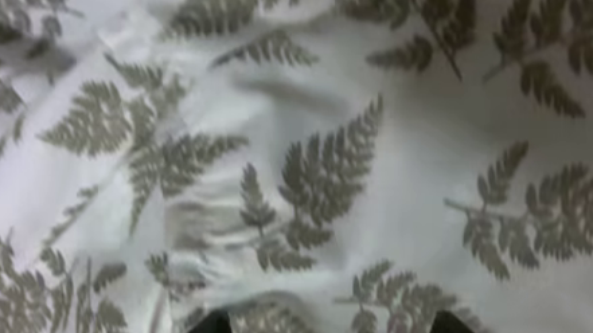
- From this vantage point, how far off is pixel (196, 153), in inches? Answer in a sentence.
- Pixel (196, 153) has a depth from the camera of 7.4 inches.
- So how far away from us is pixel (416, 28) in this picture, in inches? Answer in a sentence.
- As far as I can tell, pixel (416, 28) is 7.4 inches from the camera.
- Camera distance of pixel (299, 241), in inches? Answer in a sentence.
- The range from the camera to pixel (299, 241) is 7.1 inches.
